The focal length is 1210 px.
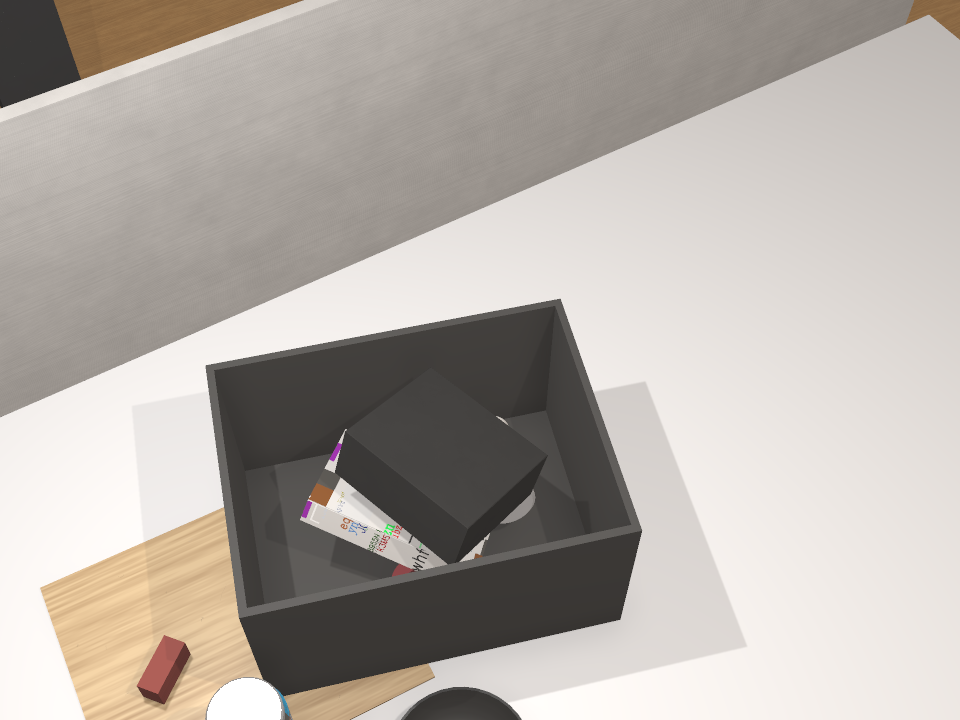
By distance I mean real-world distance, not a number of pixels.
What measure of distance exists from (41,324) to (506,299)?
60.2 cm

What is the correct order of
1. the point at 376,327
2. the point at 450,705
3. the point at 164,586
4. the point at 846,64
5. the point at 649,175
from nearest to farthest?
the point at 450,705, the point at 164,586, the point at 376,327, the point at 649,175, the point at 846,64

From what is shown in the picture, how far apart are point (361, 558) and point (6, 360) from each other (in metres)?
0.529

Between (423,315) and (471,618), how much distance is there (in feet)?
1.616

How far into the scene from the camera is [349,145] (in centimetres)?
157.8

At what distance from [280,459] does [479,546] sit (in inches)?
11.41

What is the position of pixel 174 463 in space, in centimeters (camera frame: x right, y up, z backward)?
(-37.8, -12.8, -150.2)

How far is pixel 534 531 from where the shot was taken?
1443 mm

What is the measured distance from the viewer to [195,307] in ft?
5.421

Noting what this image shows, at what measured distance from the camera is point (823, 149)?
1819 millimetres

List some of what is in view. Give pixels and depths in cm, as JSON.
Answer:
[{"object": "block", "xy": [163, 669], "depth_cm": 131.2}]

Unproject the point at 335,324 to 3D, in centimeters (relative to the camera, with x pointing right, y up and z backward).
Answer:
(-19.4, 4.8, -162.7)

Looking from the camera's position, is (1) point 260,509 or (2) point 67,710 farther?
(1) point 260,509

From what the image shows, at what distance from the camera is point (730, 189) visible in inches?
69.75

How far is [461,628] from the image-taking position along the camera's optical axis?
4.247 ft

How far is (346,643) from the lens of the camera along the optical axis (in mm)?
1255

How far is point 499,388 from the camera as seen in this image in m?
1.475

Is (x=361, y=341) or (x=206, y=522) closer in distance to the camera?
(x=361, y=341)
